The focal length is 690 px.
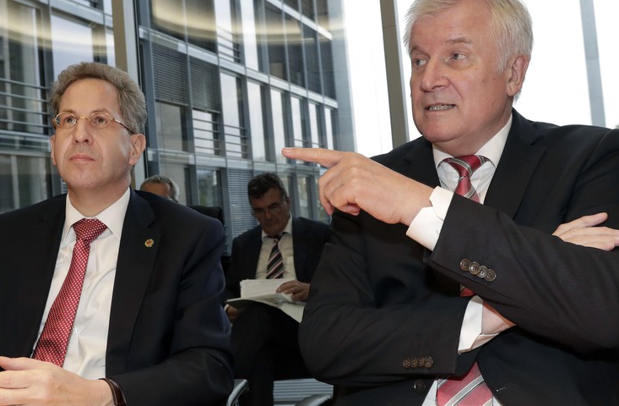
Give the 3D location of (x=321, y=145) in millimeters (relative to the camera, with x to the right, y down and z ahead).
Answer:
(84, -409, 4948)

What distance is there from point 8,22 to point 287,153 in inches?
188

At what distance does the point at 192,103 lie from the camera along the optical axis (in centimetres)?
533

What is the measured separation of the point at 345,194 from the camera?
4.94 ft

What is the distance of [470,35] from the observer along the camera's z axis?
6.05 ft

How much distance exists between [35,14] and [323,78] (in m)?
2.49

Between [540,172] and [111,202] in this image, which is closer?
[540,172]

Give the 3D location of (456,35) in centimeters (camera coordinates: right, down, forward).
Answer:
(39, -44, 184)

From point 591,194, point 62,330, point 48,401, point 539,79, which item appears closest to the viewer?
point 48,401

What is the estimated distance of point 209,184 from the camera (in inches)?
209

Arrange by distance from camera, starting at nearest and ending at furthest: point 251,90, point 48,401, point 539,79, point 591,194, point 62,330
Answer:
point 48,401 → point 591,194 → point 62,330 → point 539,79 → point 251,90

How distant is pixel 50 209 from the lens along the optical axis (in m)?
2.30

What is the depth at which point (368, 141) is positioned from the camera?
15.5ft

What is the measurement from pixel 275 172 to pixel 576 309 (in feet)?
12.4

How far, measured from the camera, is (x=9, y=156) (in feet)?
18.0

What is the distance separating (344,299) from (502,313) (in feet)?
1.52

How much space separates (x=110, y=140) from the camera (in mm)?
2261

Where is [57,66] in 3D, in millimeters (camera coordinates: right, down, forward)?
(-2049, -1107, 5552)

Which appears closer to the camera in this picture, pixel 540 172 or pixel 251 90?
pixel 540 172

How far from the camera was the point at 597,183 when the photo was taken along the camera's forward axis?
1703 mm

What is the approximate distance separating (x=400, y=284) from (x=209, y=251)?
673mm

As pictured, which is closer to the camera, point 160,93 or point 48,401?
point 48,401

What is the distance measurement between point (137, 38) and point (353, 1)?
1.76 metres
